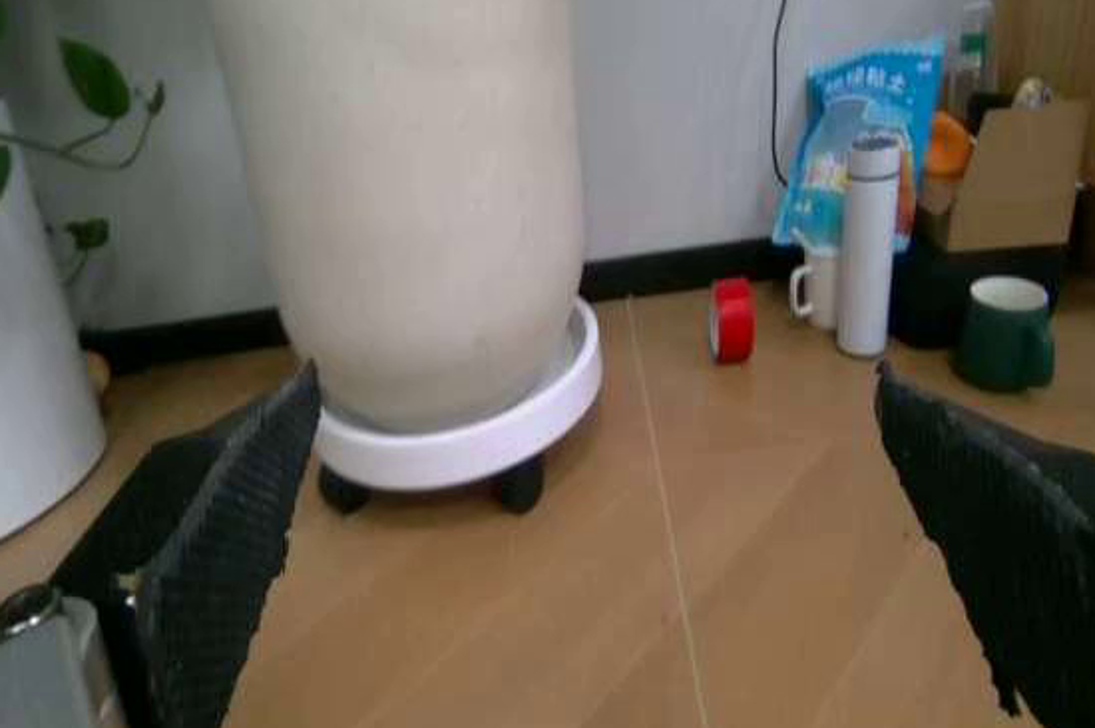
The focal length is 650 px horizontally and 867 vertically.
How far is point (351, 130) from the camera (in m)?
0.605
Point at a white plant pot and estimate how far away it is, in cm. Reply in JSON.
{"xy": [395, 26], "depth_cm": 58.0}
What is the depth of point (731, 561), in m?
0.678
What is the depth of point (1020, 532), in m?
0.090
